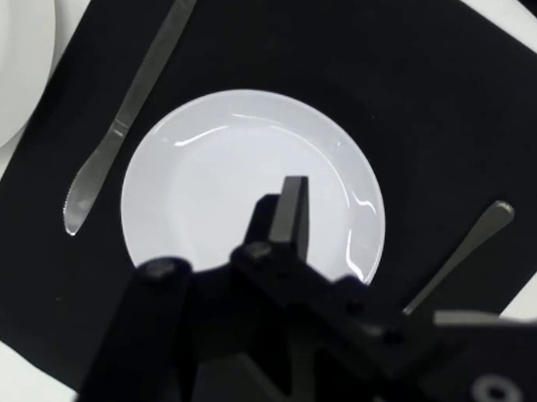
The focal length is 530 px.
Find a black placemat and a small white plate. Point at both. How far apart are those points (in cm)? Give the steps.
Black placemat: pixel (355, 29), depth ~ 36.1 cm
Small white plate: pixel (192, 186), depth ~ 39.1 cm
Offset in the image plane ~ 16.2 cm
Depth offset = 39.1 - 36.1 = 3.0 cm
Total distance = sqrt(offset in the image plane**2 + depth offset**2) = sqrt(16.2**2 + 3.0**2) = 16.5 cm
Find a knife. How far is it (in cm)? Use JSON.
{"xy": [128, 112], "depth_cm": 38.9}
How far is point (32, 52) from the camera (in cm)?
37.6
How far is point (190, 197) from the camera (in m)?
0.39
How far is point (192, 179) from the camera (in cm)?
38.9
